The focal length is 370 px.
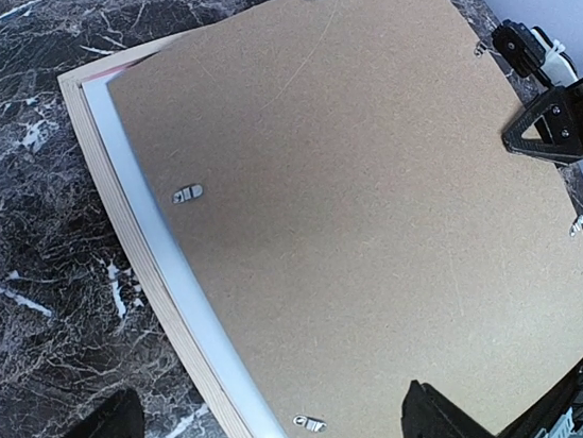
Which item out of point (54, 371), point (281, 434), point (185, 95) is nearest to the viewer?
point (54, 371)

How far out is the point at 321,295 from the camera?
9.65 inches

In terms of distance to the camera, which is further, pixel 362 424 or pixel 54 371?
pixel 362 424

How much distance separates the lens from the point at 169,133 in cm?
25.4

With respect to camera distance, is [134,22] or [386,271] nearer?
[386,271]

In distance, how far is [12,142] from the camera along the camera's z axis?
0.745 feet

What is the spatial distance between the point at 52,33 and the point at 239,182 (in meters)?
0.235

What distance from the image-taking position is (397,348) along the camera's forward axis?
0.243 meters

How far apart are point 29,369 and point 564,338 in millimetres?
426

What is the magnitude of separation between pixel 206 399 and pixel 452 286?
19.4 cm

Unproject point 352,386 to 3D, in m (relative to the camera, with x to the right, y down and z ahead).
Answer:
(0.045, 0.119, 0.241)

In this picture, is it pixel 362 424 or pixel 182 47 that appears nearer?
pixel 362 424

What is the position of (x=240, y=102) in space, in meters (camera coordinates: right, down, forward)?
(-0.037, -0.086, 0.258)

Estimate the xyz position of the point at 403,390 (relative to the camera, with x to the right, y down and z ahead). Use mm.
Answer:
(84, 125, 240)

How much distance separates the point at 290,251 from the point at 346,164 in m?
0.073

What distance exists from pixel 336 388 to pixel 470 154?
201 mm

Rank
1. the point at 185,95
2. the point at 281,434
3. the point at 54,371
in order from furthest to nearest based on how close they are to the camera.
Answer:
the point at 185,95
the point at 281,434
the point at 54,371

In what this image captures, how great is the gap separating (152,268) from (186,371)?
78 millimetres

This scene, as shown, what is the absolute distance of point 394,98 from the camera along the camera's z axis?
25.9 centimetres

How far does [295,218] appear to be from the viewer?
250mm

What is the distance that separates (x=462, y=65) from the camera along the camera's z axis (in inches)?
10.39

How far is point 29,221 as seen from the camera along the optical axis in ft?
0.727

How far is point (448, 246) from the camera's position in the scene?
0.249 metres
